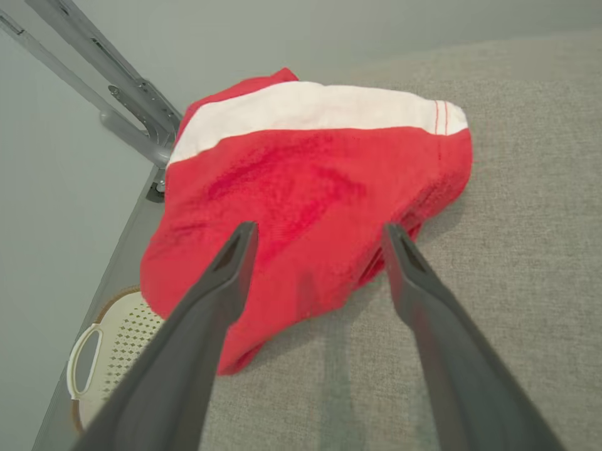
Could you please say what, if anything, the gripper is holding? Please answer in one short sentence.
The gripper's fingers are open and it isn't holding anything.
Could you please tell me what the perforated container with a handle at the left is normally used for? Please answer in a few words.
Holding or carrying items
Who's closer to the camera, the spot at (97,287) or the white perforated basket at (115,351)?
The white perforated basket at (115,351) is the nearer one.
Find the distance between the spot at (84,171) and the white perforated basket at (115,351).
About 360 millimetres, straight-line.
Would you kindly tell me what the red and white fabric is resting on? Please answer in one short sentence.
The red and white fabric is resting on a greyish-beige surface.
